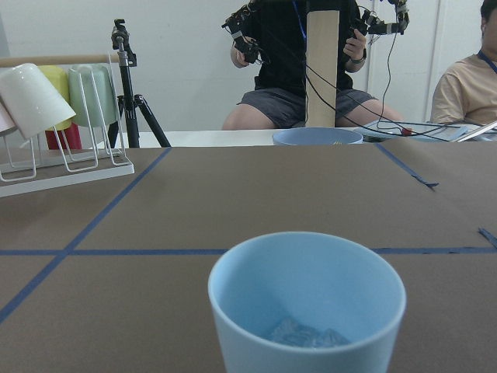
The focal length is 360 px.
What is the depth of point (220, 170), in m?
0.565
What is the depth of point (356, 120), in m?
1.458
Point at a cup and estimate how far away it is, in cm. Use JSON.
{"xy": [306, 302], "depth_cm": 18.0}
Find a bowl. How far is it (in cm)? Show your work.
Pixel: (304, 135)
Endpoints: (272, 136), (362, 136)
Size in the image = 362 − 272 = 90 px
True size ≈ 19.6 cm
Distance = focal length × true size ÷ size in the image = 360 × 19.6 ÷ 90 = 78.4 cm
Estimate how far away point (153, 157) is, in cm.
65.1
